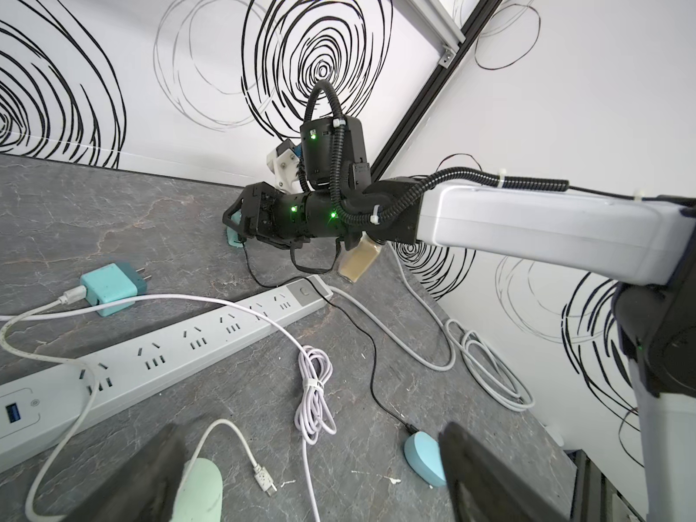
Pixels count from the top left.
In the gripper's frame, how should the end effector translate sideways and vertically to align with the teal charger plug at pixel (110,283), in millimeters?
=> It's 198 millimeters to the left and 59 millimeters down.
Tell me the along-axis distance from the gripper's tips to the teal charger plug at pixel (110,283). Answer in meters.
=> Close to 0.189 meters.
